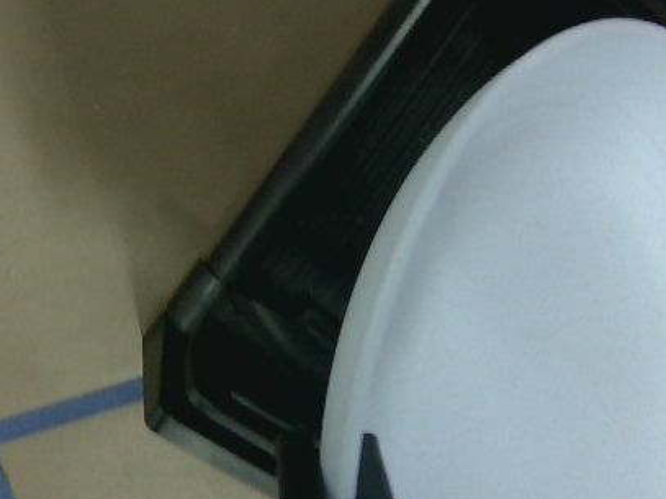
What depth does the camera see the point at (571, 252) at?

about 204 millimetres

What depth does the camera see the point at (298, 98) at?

about 284 millimetres

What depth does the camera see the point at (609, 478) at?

about 220 millimetres

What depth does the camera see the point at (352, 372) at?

about 146 millimetres

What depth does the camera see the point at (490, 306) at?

about 192 millimetres

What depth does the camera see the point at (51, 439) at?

about 291 millimetres

